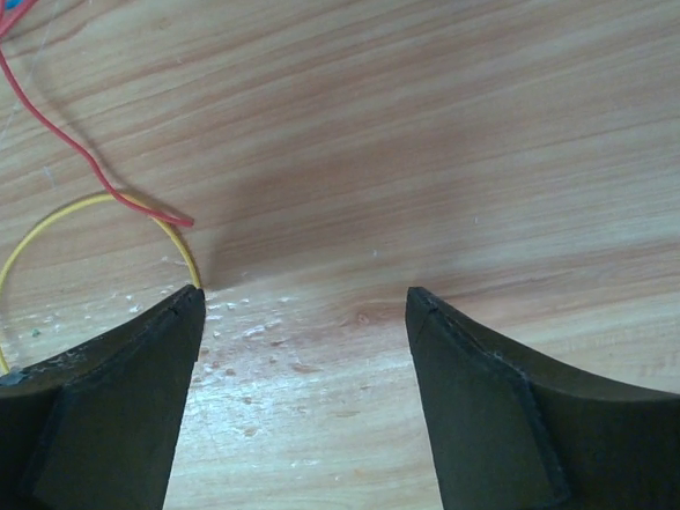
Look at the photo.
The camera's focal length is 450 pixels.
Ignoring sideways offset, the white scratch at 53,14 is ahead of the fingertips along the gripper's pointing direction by 6.1 centimetres.
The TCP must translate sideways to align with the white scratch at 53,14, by 7.2 centimetres to the left.
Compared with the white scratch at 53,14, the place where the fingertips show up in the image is lower.
